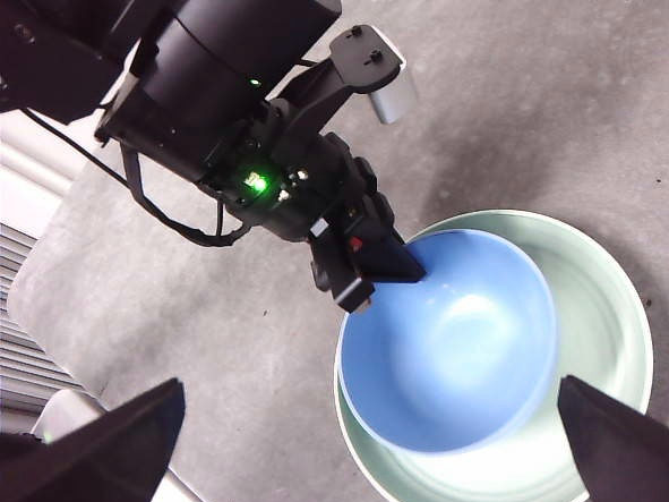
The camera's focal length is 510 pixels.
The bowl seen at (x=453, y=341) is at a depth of 34.5 centimetres.
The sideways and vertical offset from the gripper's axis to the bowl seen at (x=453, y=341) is 5.5 centimetres right and 9.8 centimetres down.
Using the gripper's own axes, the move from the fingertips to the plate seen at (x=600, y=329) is 13.7 centimetres right, 7.2 centimetres down and 17.0 centimetres forward.
